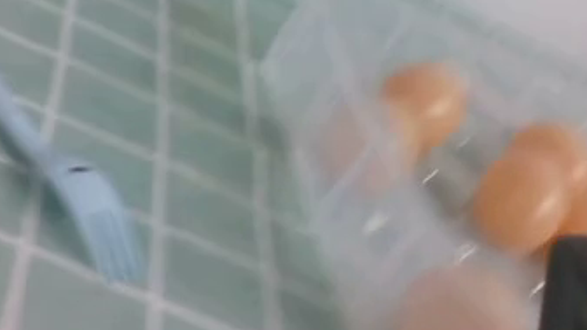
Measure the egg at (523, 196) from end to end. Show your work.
True size ≈ 4.7 cm
Edges: (495, 243), (546, 159)
Apparent size = √((546 − 495)² + (243 − 159)²) = 98 px
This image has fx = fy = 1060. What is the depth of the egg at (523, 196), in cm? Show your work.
Depth = focal length × true size / apparent size = 1060 × 4.7 / 98 = 50.8 cm
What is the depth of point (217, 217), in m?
0.409
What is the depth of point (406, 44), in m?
0.561
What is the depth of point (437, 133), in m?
0.522
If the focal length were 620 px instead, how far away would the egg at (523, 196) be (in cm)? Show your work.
Depth = focal length × true size / apparent size = 620 × 4.7 / 98 = 29.7 cm
